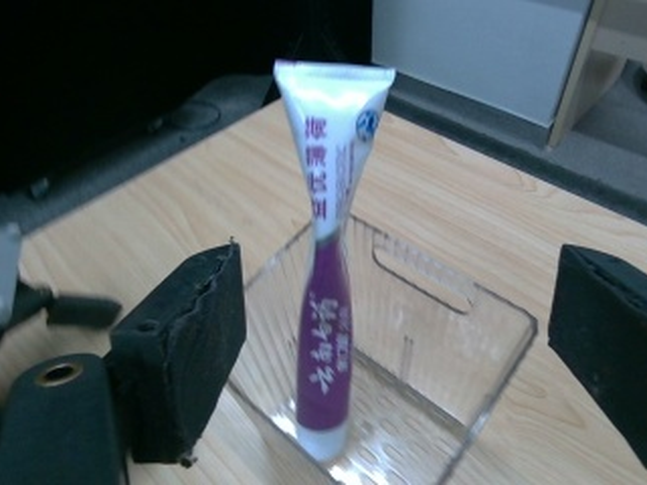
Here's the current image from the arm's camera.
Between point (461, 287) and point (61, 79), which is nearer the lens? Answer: point (461, 287)
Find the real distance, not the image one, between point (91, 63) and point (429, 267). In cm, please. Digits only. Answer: 135.3
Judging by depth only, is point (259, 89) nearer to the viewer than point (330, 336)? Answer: no
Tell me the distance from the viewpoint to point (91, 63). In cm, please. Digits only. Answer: 125.1
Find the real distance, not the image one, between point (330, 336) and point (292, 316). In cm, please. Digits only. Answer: 3.6
